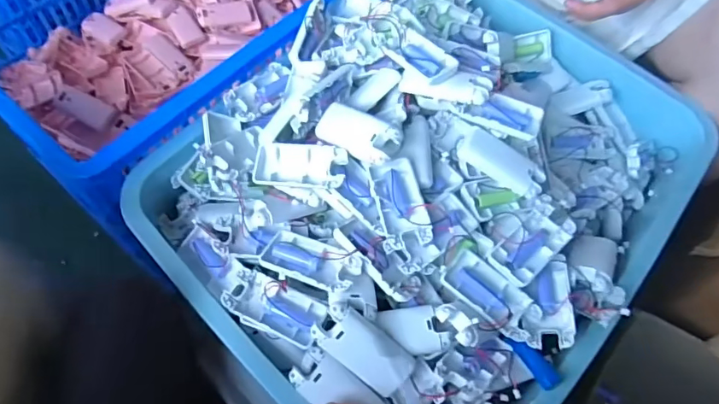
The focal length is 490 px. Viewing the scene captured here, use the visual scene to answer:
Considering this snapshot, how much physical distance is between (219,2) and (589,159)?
2.194ft

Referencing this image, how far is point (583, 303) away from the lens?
50.9cm

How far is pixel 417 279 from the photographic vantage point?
1.593 feet

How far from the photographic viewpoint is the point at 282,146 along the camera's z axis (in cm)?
50.1

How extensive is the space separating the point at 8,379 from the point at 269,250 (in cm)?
23.5

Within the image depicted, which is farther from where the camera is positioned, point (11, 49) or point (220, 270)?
point (11, 49)

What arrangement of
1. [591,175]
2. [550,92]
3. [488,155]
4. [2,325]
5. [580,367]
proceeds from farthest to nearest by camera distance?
[550,92]
[591,175]
[488,155]
[580,367]
[2,325]

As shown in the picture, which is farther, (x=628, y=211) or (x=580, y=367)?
(x=628, y=211)

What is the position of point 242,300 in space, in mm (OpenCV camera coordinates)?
(-110, 92, 452)

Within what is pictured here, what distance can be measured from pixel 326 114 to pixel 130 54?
1.598 ft

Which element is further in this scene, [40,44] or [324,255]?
[40,44]

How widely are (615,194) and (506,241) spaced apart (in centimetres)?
20.9

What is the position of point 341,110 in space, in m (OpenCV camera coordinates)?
(-0.020, -0.094, 0.509)

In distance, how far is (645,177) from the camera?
0.675 m

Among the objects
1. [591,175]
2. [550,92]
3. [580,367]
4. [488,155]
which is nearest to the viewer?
[580,367]

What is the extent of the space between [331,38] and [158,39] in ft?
1.236

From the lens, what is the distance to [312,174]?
19.60 inches

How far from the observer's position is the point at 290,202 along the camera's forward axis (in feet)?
1.665

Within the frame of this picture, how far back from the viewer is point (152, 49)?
81.2cm

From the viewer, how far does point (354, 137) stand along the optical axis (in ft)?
1.676

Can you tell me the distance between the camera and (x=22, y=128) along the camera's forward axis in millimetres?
511

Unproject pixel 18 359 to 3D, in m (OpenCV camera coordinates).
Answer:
(-0.281, 0.130, 0.385)

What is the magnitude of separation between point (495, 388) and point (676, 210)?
1.000 feet
